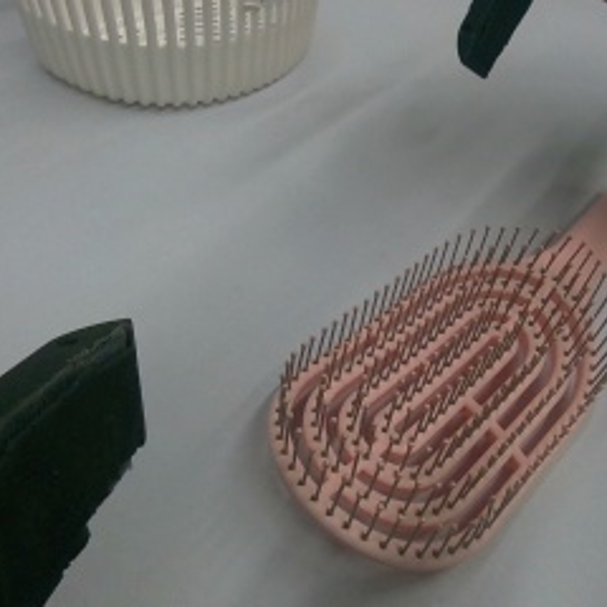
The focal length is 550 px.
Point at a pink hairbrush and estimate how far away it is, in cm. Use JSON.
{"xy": [438, 390], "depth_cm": 16.9}
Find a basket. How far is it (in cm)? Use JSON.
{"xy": [145, 51], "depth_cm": 23.1}
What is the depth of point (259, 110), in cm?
27.2
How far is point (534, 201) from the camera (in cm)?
26.0
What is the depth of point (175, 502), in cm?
14.6
